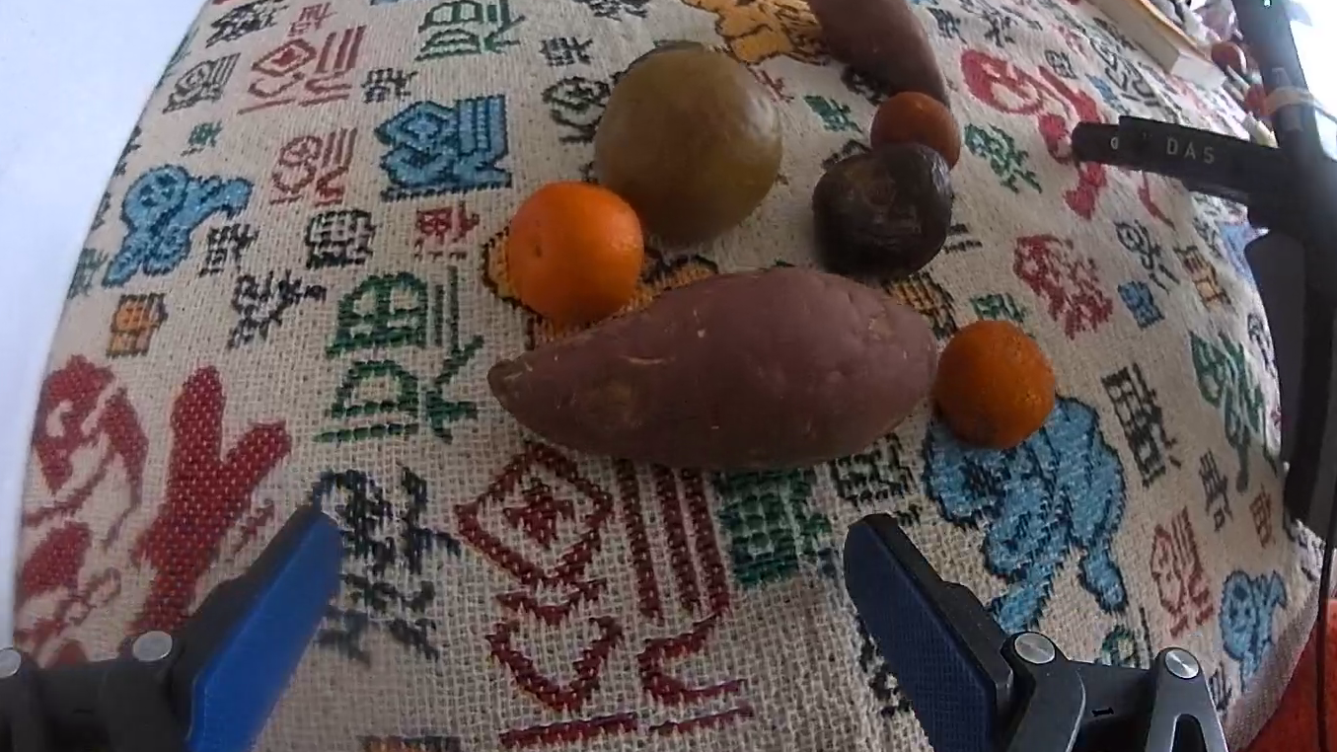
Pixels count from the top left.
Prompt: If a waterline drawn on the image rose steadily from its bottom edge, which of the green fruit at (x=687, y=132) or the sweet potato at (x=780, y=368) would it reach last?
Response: The green fruit

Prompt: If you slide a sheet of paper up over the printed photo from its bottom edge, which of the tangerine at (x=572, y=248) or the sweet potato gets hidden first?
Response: The sweet potato

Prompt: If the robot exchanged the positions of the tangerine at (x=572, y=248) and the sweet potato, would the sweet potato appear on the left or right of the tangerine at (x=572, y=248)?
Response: Left

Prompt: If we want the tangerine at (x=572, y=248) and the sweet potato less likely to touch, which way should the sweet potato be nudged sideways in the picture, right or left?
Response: Right

